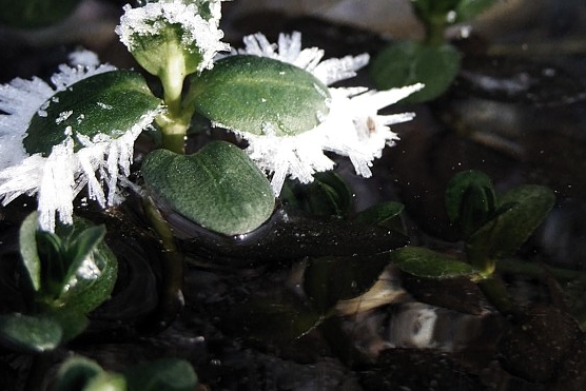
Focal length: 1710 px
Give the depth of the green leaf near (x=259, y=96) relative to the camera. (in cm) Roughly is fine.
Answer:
24 cm
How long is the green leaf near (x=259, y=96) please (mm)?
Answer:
19 mm
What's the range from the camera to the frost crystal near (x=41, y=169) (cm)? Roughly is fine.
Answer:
24 cm
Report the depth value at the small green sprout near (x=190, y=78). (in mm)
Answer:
256 mm
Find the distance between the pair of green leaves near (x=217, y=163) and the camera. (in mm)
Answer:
236 mm
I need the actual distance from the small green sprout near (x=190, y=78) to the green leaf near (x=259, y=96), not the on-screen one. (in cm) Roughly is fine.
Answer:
2 cm
